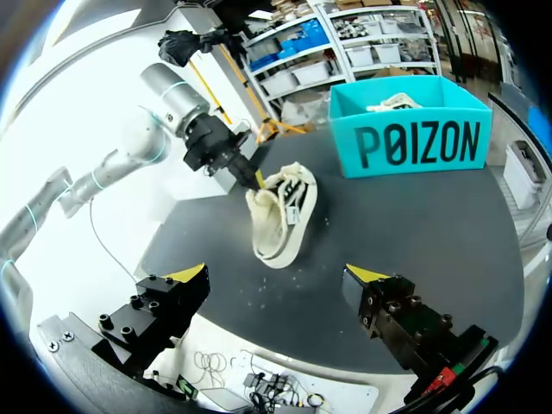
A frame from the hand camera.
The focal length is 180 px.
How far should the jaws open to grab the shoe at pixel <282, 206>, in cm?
Probably around 11.8 centimetres.

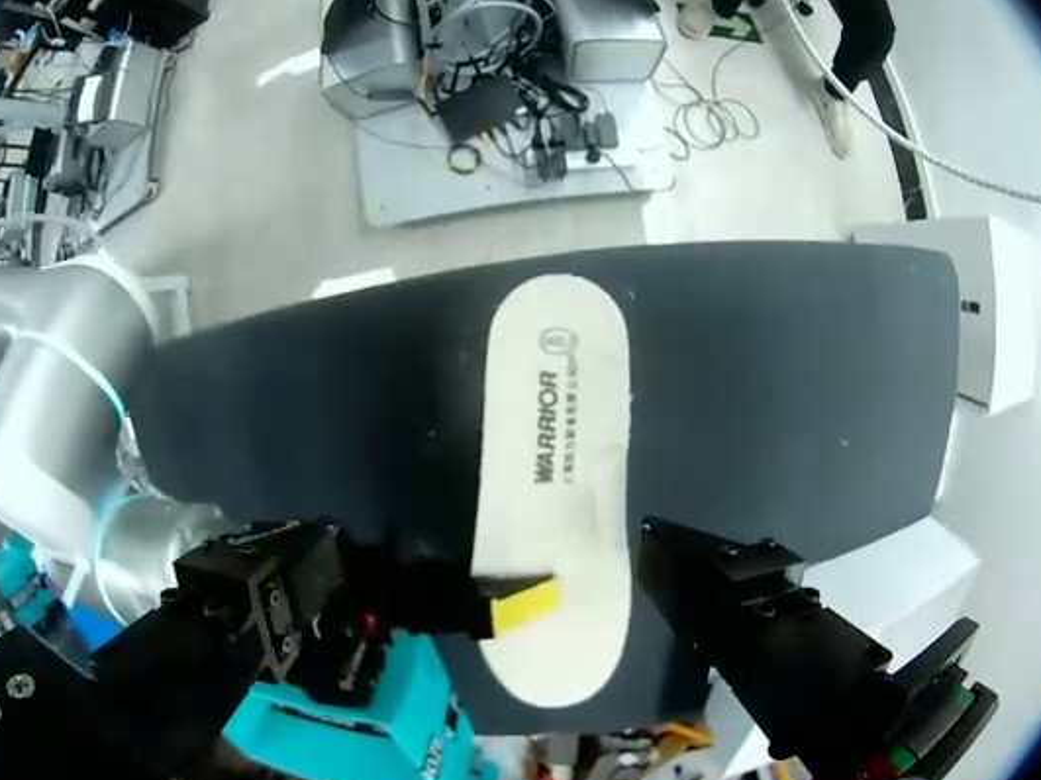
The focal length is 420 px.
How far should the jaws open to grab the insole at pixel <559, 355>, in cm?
Probably around 6.7 centimetres.

